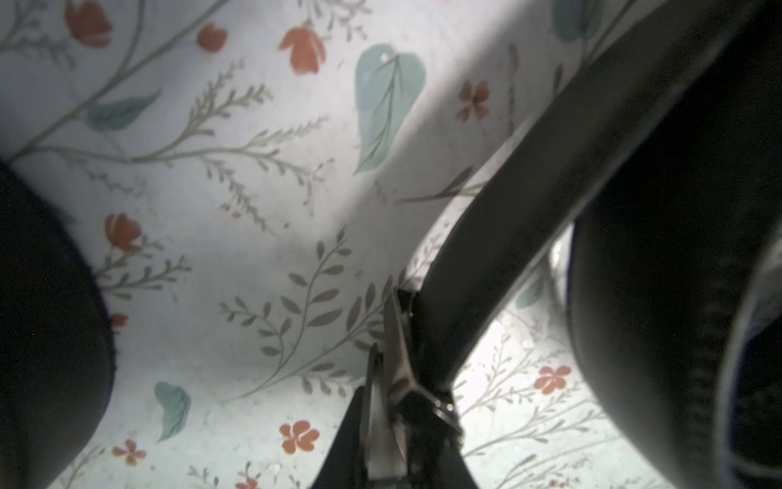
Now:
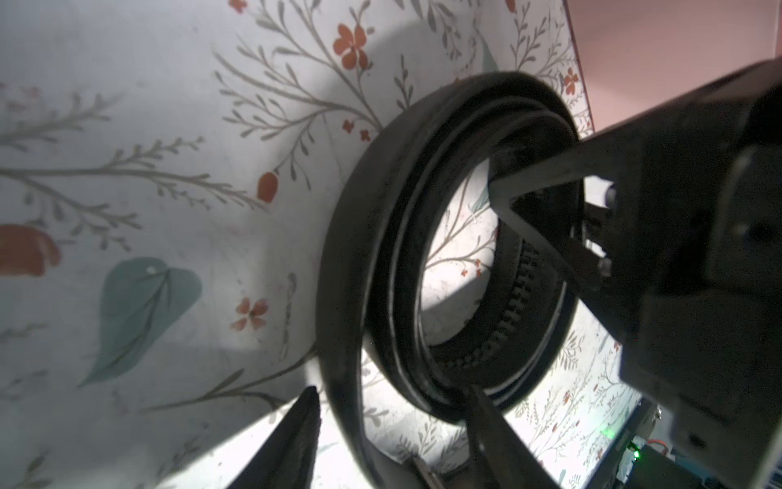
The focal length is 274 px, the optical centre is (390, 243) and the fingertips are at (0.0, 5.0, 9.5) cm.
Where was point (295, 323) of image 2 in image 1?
[520, 110]
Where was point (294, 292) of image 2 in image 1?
[517, 69]
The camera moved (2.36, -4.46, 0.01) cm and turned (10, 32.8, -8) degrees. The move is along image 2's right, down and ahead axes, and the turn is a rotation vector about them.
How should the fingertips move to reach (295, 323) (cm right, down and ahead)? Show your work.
Match in image 1: (520, 110)
Lens distortion: small, but non-square pixels can throw off triangulation
Estimated depth ≈ 9.5 cm
Right of the camera ≈ -3.3 cm
Down from the camera ≈ 2.6 cm
Offset = (right, down, depth) - fingertips = (-3.3, 2.6, 9.5) - (0.0, 5.0, 9.5) = (-3.3, -2.4, 0.0) cm
Would closing now pinch that exact spot? no
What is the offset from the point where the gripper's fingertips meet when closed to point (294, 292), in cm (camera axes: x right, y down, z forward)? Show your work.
Match in image 1: (517, 69)
Lens distortion: small, but non-square pixels can throw off triangulation
Estimated depth ≈ 9.3 cm
Right of the camera ≈ -3.3 cm
Down from the camera ≈ 1.5 cm
Offset = (right, down, depth) - fingertips = (-3.3, 1.5, 9.3) - (0.0, 5.0, 9.5) = (-3.3, -3.5, -0.2) cm
Would closing now pinch that exact spot? no
